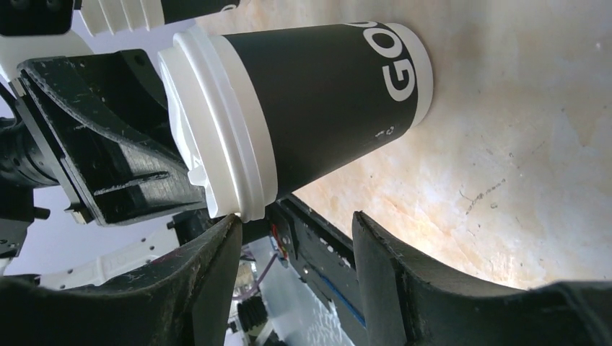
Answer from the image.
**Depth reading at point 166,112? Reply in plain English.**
From the viewpoint of this photo, point 166,112 is 20.6cm away.

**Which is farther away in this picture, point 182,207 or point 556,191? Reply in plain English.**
When point 182,207 and point 556,191 are compared by camera distance, the farther is point 182,207.

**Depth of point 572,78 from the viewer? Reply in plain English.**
The distance from the camera to point 572,78 is 10.7cm.

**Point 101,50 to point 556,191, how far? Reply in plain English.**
The distance of point 101,50 from point 556,191 is about 74.4cm.

